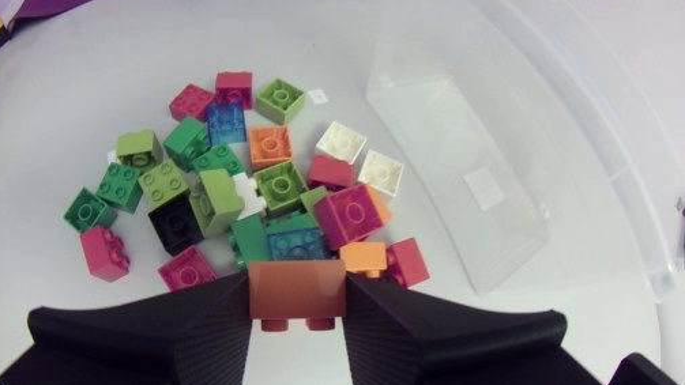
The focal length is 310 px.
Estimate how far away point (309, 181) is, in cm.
21.9
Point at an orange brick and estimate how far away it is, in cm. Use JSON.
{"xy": [267, 138], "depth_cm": 24.6}
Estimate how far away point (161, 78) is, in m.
0.283
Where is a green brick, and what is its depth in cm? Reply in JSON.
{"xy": [279, 101], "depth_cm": 25.6}
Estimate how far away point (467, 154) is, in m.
0.189
